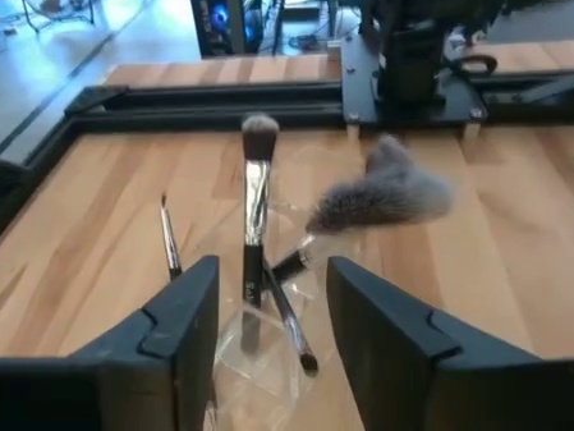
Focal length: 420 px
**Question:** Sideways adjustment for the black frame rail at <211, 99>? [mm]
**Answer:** 42 mm to the left, more or less.

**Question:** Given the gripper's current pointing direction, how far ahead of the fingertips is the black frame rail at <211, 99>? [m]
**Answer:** 0.399 m along the approach axis.

